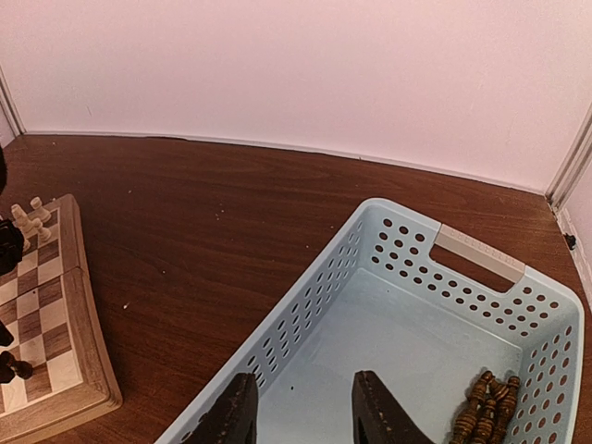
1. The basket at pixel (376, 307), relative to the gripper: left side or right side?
Right, I think.
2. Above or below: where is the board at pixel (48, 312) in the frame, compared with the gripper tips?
In the frame, the board at pixel (48, 312) is above the gripper tips.
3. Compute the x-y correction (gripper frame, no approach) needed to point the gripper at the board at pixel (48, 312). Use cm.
Move the gripper 24.0 cm left and 8.2 cm down.
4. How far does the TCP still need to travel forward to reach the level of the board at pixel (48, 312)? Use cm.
10.4 cm from the fingertips.
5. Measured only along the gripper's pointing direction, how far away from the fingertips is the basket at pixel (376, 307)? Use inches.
Around 6.0 in to go.
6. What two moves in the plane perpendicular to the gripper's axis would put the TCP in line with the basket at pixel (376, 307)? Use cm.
Go 6.7 cm right and 9.4 cm down.
